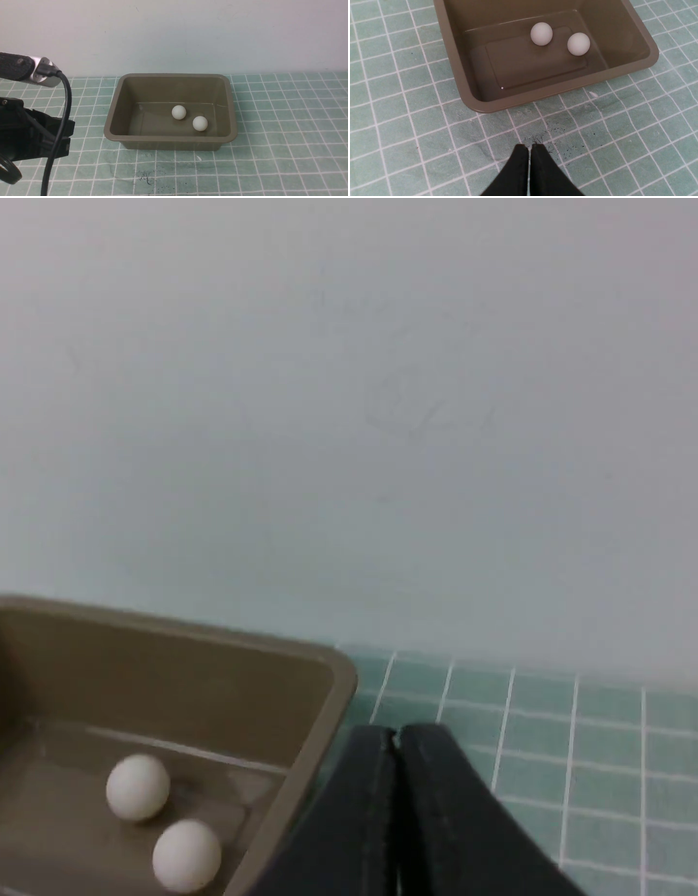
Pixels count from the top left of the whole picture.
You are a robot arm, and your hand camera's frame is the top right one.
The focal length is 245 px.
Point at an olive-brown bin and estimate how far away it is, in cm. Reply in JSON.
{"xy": [453, 68], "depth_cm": 31.7}
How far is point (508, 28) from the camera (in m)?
0.46
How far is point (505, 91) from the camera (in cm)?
40.9
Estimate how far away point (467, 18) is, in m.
0.42
